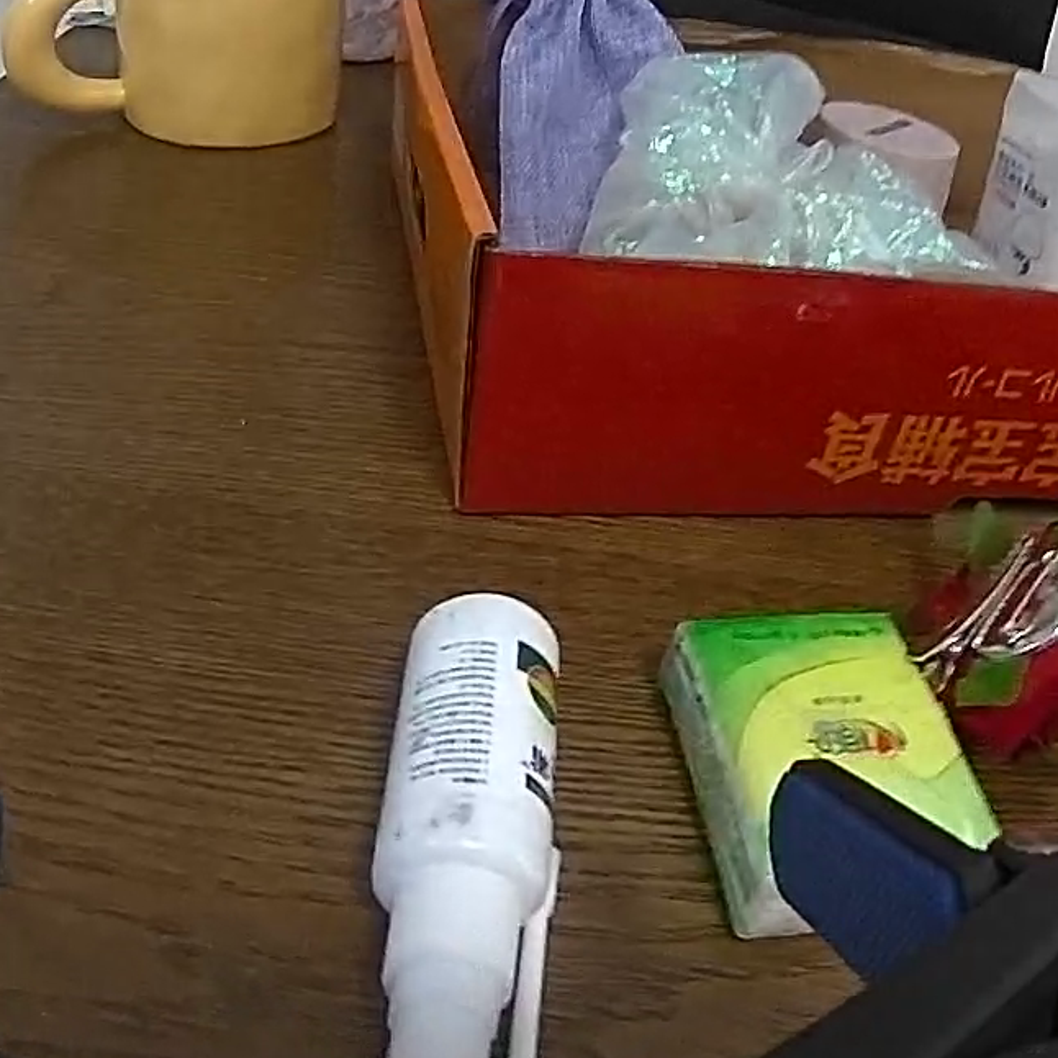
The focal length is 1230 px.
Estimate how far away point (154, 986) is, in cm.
18.5
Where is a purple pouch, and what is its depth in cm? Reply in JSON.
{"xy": [565, 61], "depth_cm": 39.9}
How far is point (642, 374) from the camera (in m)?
0.27
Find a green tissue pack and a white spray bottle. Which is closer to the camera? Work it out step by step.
Green tissue pack: pixel (788, 693), depth ≈ 22.0 cm
White spray bottle: pixel (467, 814), depth ≈ 18.4 cm
Comparison: 18.4 < 22.0
Closer: white spray bottle
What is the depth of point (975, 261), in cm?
35.2
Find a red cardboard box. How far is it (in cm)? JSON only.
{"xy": [893, 388], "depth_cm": 27.4}
